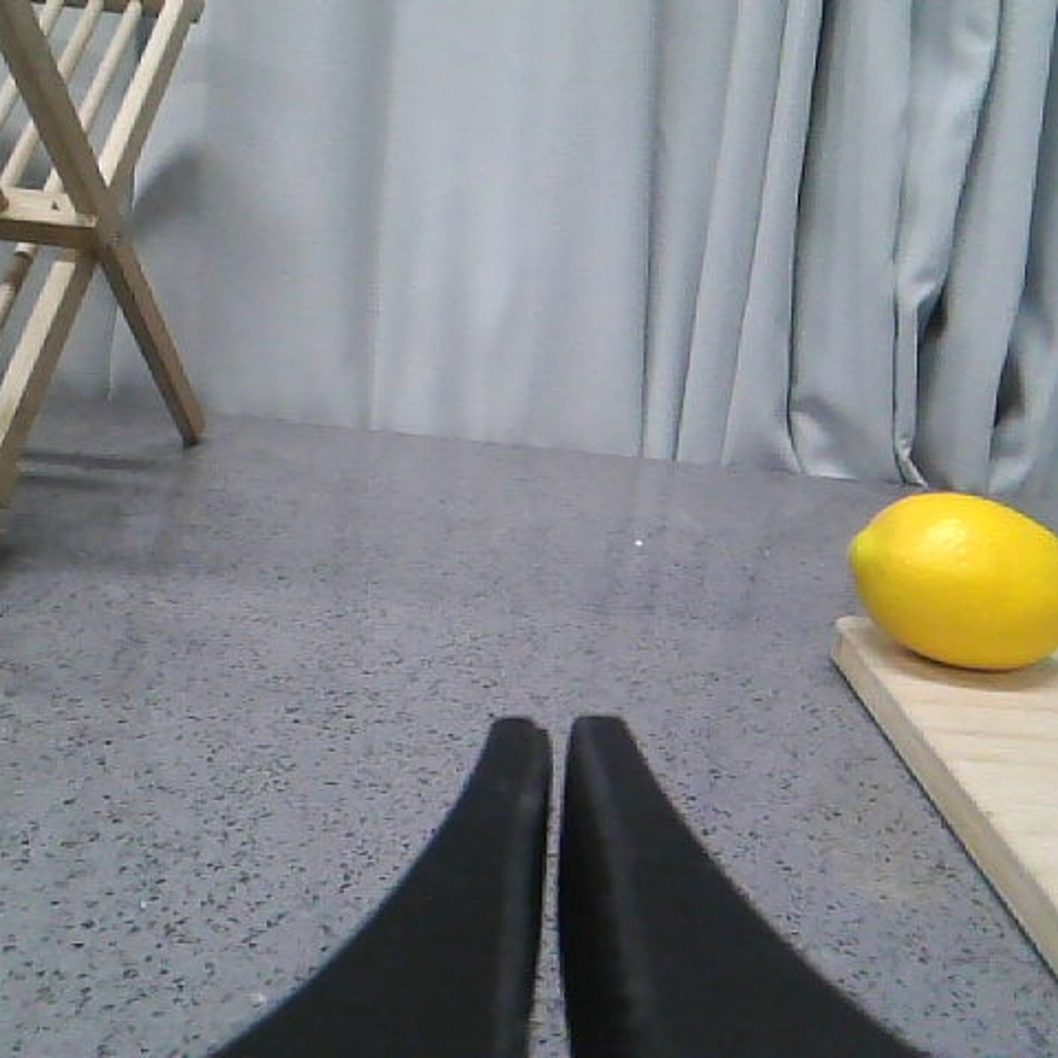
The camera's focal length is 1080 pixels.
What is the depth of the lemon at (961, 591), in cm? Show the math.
Real span ≈ 6.4 cm
Endpoints: (928, 658), (1005, 504)
Span in pixels = √((1005 - 928)² + (658 - 504)²) = 172 px
Distance = focal length × real span / span in pixels = 1080 × 6.4 / 172 = 40.2 cm
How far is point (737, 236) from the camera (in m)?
0.73
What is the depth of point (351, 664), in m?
0.41
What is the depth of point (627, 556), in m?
0.56
